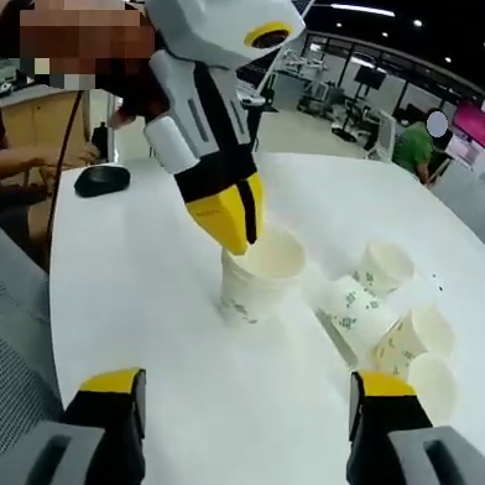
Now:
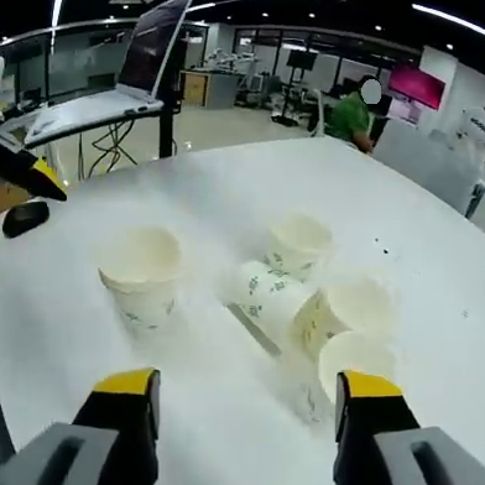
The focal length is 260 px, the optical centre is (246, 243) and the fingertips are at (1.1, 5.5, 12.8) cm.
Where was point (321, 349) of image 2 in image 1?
[407, 366]
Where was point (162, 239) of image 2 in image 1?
[288, 240]
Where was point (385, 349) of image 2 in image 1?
[451, 375]
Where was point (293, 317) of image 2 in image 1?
[383, 334]
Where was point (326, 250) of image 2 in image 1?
[406, 279]
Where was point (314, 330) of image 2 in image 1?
[391, 348]
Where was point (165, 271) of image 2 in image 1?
[289, 272]
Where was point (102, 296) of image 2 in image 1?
[196, 278]
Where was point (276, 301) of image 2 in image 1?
[369, 318]
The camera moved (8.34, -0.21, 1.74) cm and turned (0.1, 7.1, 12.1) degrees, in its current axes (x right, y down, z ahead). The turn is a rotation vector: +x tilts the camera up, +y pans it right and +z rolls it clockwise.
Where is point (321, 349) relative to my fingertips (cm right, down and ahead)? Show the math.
Same point in image 1: (407, 366)
Lens distortion: too large to triangulate
Estimated depth ≈ 23.5 cm
Right of the camera ≈ 7.4 cm
Down from the camera ≈ 10.5 cm
Offset = (right, down, depth) - fingertips = (7.4, 10.5, 23.5) - (1.1, 5.5, 12.8) = (6.3, 5.0, 10.7) cm
If I closed now, would that point be between the fingertips? no
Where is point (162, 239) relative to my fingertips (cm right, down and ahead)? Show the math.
Same point in image 1: (288, 240)
Lens distortion: small
With the camera's turn undone = (288, 240) rotated by (-0.1, -7.1, -12.1) degrees = (254, 235)
Parallax in x = 254 - 162 = 92 px
Pixels from centre = 254 - 246 = 8 px
Depth = (focal length × move right - pixels from centre × move ahead) / parallax = (260 × 8.34 - 8 × 1.74) / 92 = (2168.4 - 13.92) / 92 = 2154.48 / 92 = 23.4 cm
Right of the camera ≈ -7.9 cm
Down from the camera ≈ -0.4 cm
Offset = (right, down, depth) - fingertips = (-7.9, -0.4, 23.4) - (1.1, 5.5, 12.8) = (-9.0, -5.9, 10.6) cm
If I closed now, would that point be between the fingertips? no
